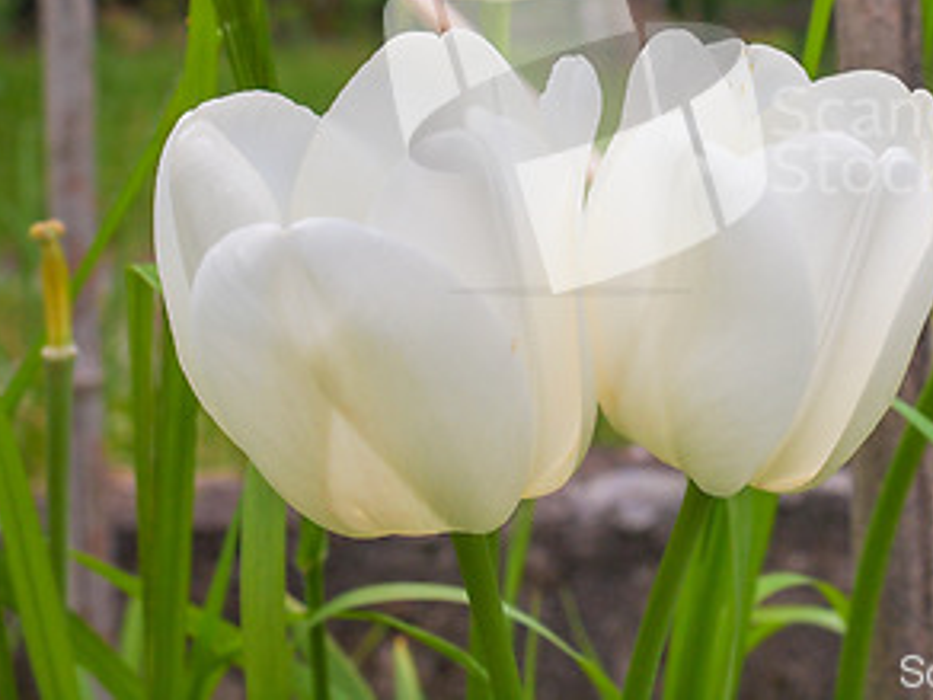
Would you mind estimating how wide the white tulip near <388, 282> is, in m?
Somewhere near 0.057 m.

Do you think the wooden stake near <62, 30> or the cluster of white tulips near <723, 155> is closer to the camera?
Looks like the cluster of white tulips.

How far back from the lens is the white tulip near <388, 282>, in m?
Estimated at 0.275 m.

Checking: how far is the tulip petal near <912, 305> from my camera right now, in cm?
Close to 29.7 cm.

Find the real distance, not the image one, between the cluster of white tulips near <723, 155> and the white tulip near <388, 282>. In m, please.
About 0.044 m apart.

